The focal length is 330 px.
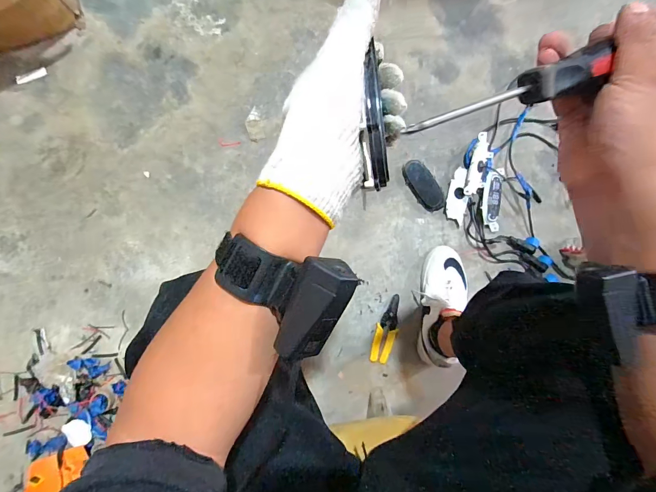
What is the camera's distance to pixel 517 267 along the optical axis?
85.6 centimetres

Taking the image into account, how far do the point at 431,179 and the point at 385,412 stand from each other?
0.550 metres

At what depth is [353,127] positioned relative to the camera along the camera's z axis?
219 mm

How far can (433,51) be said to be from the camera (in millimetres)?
896

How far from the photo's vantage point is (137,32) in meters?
0.819

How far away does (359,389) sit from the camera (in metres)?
0.764

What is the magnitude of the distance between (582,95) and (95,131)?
95.6 centimetres

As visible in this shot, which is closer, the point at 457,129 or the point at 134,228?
the point at 134,228

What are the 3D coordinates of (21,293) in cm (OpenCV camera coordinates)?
(-68.7, 10.6, 73.7)

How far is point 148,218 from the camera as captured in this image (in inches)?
30.65

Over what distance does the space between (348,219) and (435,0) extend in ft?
2.075

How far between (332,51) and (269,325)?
7.50 inches

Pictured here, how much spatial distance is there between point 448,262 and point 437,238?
0.263 feet

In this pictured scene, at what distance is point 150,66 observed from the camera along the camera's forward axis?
821mm

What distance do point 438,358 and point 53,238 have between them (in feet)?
2.969

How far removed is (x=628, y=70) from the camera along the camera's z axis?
0.215 m

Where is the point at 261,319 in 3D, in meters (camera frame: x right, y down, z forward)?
(-0.046, 0.051, 0.227)

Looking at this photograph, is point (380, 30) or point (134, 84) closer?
point (134, 84)

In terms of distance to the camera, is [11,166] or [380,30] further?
[380,30]

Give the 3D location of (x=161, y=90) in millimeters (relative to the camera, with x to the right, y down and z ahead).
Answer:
(-418, -391, 826)

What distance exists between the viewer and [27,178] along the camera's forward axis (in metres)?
0.768
